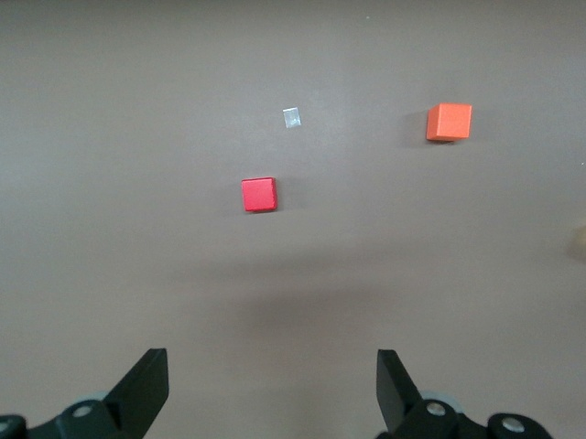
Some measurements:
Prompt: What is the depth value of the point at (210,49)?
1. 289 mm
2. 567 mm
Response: 2

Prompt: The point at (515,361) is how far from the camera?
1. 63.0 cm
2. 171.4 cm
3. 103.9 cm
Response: 1

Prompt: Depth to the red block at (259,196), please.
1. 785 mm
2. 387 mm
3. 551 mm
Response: 3

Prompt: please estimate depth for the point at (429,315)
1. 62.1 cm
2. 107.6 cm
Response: 1

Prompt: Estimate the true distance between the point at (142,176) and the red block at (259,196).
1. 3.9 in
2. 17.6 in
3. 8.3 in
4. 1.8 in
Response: 3

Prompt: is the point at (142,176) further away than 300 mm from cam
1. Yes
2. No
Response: 1

